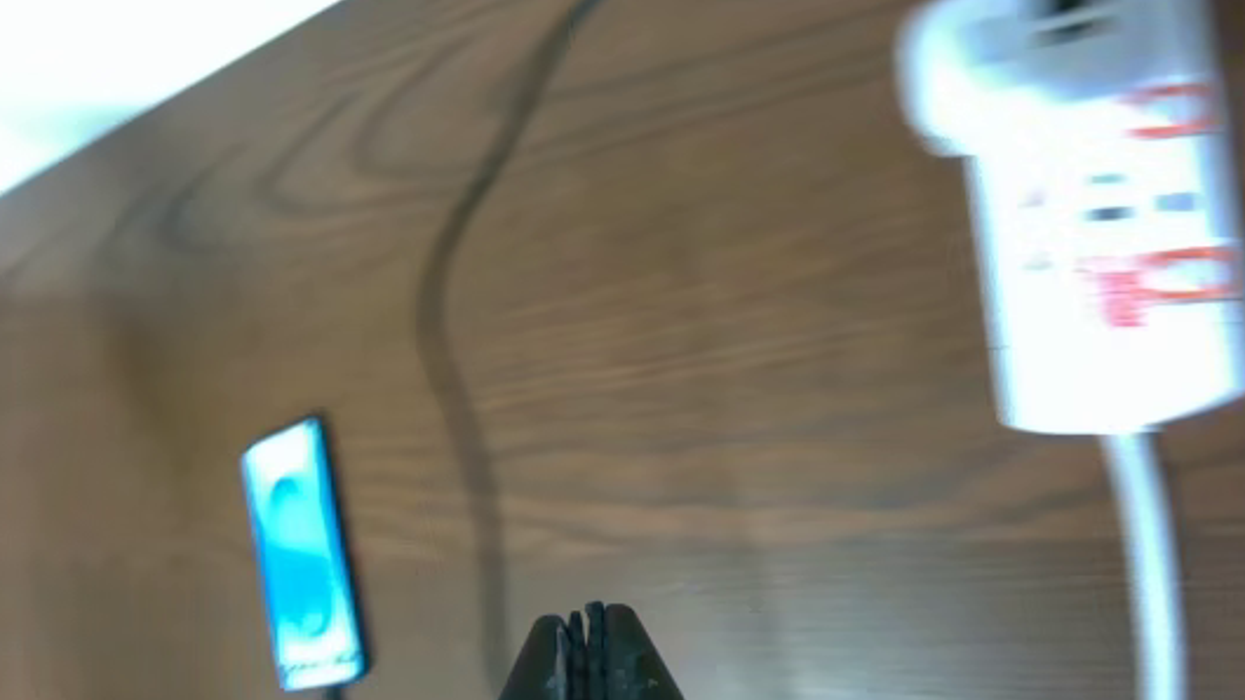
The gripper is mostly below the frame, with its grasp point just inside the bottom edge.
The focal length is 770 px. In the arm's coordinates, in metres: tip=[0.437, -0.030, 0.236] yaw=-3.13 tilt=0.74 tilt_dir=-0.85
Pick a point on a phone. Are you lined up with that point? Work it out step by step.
Phone: at (287, 459)
Going straight down, the gripper lands at: (873, 539)
Error right in the image ~ -0.341 m
Error up in the image ~ 0.034 m
Image right, in the arm's axes = (cos(yaw), sin(yaw)) = (cos(-3.13), sin(-3.13)) = (-1.000, -0.012)
Image up, in the arm's axes = (-sin(yaw), cos(yaw)) = (0.012, -1.000)
Move = error right * image right + error up * image up = -0.341 * (-1.000, -0.012) + 0.034 * (0.012, -1.000) = (0.341, -0.030) m
New position = tip + move = (0.437, -0.030) + (0.341, -0.030) = (0.778, -0.060) m
Distance to move = sqrt(0.341**2 + (-0.030)**2) = 0.342 m
Lined up (within 0.02 m)? 0.342 >= 0.02, so no
